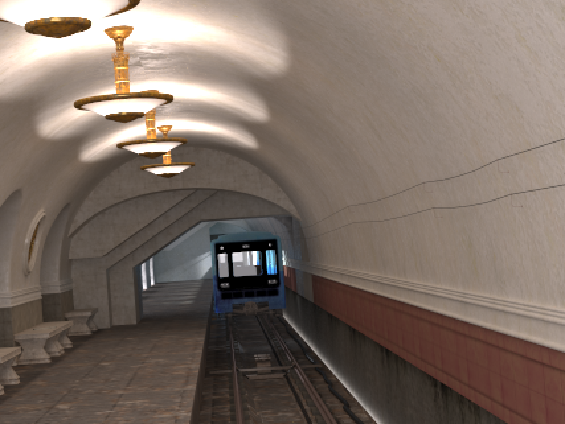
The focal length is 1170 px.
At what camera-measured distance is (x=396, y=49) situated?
8323 millimetres

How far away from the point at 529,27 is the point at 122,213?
2161 cm

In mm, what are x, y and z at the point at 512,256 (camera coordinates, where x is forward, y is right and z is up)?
(8185, 1551, -304)

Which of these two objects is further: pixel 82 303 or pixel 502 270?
pixel 82 303

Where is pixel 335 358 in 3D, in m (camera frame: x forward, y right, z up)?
(23.69, 1.03, -2.93)

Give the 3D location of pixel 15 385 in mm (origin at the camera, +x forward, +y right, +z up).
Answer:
(16239, -3749, -2439)

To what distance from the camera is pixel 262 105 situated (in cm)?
1569

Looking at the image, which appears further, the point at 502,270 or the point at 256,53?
the point at 256,53

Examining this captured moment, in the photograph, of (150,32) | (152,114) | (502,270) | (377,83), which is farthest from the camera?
(152,114)

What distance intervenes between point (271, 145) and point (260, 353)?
39.7 ft

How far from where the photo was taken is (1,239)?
19.2m

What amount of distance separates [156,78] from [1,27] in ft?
17.1

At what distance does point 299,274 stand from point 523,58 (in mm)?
25060

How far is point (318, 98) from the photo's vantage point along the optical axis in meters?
12.5

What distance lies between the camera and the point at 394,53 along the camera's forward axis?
8443 millimetres

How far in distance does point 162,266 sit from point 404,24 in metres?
56.5

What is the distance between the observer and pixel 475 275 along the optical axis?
373 inches

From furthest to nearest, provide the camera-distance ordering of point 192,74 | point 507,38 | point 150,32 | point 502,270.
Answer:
point 192,74
point 150,32
point 502,270
point 507,38

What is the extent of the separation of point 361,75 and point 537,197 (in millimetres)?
3038

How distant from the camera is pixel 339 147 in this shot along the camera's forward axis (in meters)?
14.1

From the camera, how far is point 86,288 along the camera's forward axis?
2749cm

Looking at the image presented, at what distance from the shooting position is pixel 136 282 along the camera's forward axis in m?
29.5

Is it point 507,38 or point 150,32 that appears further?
point 150,32
